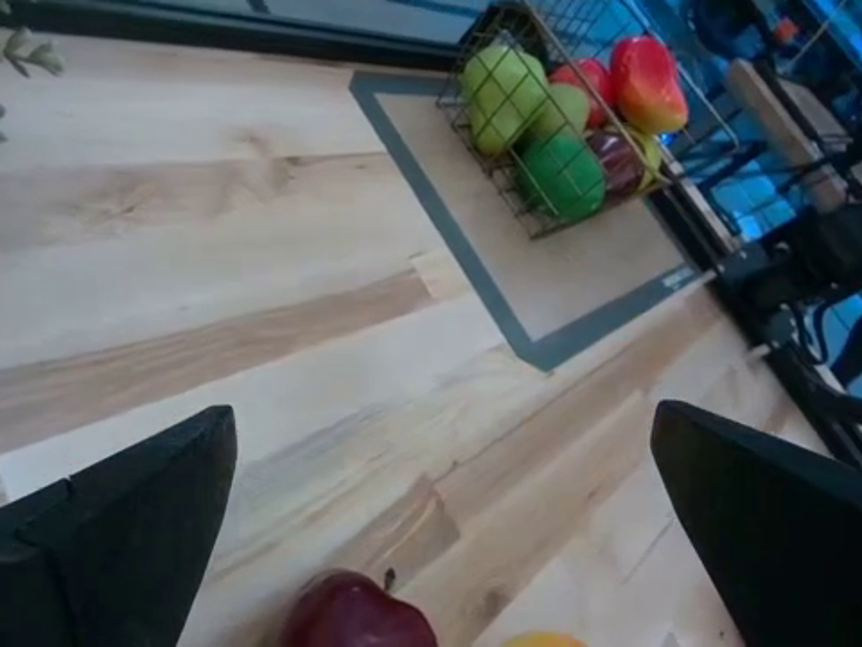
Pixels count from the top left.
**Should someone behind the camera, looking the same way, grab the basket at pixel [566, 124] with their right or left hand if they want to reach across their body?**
Left.

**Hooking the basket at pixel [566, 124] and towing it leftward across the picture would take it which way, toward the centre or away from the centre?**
Toward the centre.

